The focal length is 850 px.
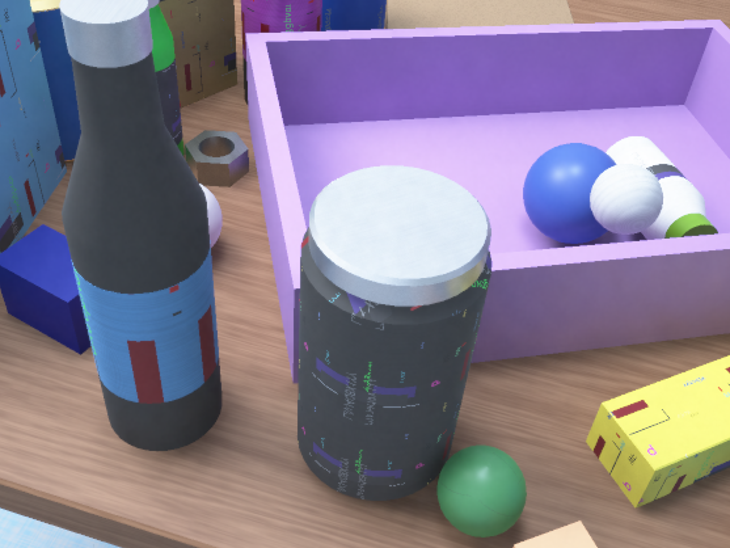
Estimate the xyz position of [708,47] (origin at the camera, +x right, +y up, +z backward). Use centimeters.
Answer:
(27.7, 18.2, -67.2)

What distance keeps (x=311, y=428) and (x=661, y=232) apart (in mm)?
276

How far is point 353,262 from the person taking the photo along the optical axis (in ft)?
1.064

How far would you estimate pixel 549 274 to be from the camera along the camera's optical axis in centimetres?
45.3

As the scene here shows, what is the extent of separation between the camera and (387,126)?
0.659 m

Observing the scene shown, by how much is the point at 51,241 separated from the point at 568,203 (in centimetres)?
31.0

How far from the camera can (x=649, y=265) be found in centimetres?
46.4

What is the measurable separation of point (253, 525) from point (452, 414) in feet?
0.363

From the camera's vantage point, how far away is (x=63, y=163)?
23.17 inches

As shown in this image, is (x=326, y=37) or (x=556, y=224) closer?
(x=556, y=224)

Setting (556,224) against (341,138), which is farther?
(341,138)

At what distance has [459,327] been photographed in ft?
1.130

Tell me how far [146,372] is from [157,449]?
61mm

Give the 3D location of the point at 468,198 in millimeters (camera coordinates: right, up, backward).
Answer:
(44, 32, -358)

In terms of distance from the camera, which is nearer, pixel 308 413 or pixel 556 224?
pixel 308 413

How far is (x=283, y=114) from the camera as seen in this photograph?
2.111 ft

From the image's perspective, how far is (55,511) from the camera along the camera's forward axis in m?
0.424
